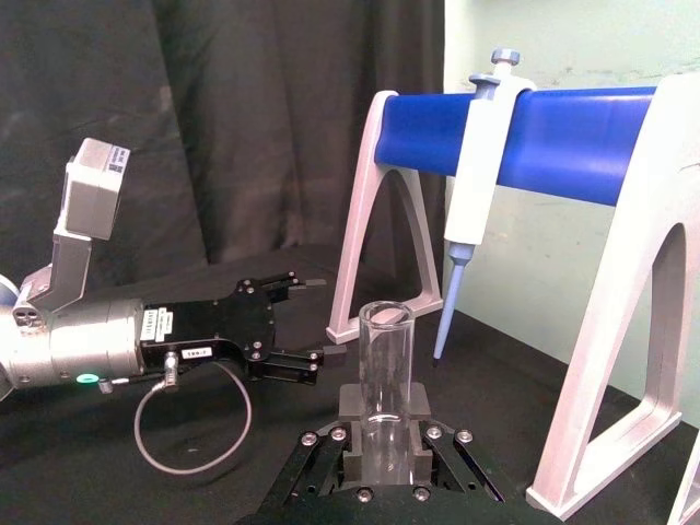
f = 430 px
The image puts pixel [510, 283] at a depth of 852 mm.
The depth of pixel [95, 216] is 229 mm.
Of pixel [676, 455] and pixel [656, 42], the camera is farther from pixel [656, 42].
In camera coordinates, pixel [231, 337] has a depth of 320 mm.
